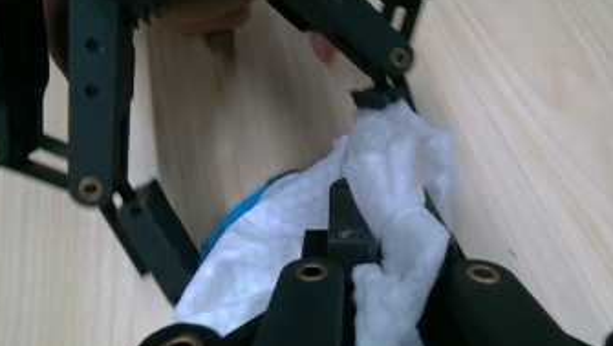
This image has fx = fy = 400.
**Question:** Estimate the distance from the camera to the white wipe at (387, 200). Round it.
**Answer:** 8 centimeters.

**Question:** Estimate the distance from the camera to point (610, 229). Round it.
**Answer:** 13 centimeters.

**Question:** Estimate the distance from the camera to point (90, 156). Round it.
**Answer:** 10 centimeters.

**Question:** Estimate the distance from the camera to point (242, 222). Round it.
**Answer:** 9 centimeters.

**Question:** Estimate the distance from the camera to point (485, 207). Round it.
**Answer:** 14 centimeters.

